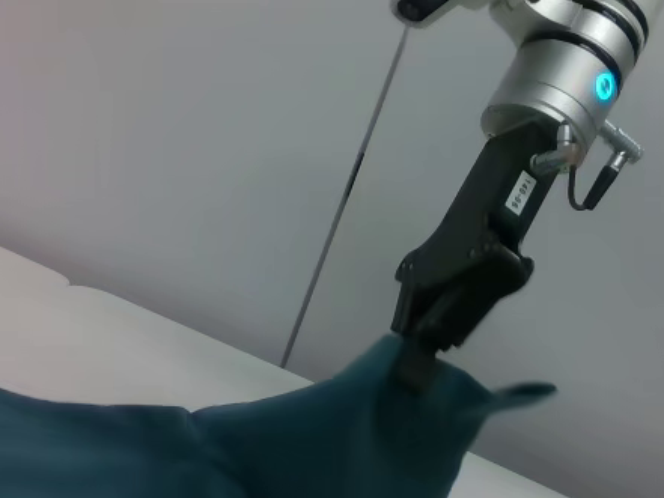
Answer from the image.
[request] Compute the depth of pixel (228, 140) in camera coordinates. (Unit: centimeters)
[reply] Somewhere near 85.2 centimeters.
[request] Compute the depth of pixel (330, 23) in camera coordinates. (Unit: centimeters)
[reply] Somewhere near 82.4 centimeters.
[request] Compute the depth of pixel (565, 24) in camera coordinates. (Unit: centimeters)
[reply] Somewhere near 47.9 centimeters.
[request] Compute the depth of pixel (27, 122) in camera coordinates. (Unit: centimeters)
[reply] Somewhere near 89.6 centimeters.
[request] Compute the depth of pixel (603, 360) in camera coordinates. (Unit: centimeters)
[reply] Somewhere near 77.6 centimeters.
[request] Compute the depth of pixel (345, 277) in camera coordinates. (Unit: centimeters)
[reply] Somewhere near 83.1 centimeters.
